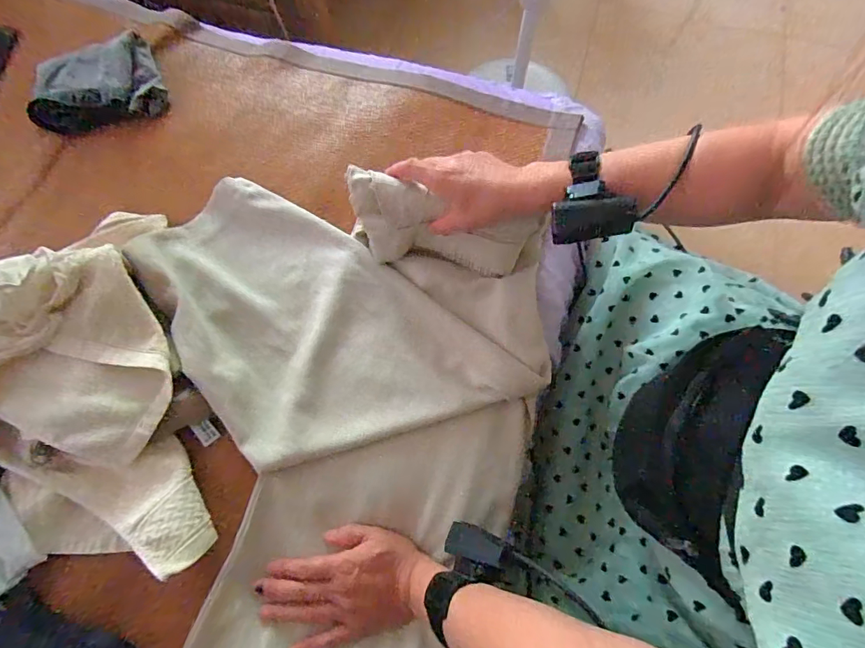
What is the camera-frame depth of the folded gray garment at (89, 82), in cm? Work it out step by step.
Edges: (28, 116), (159, 68)
Physical size across the line of sight ≈ 19.8 cm
Size in the image = √((159 - 28)² + (116 - 68)²) = 140 px
Focal length ≈ 450 px
Depth = focal length × physical size / size in the image = 450 × 19.8 / 140 = 63.6 cm
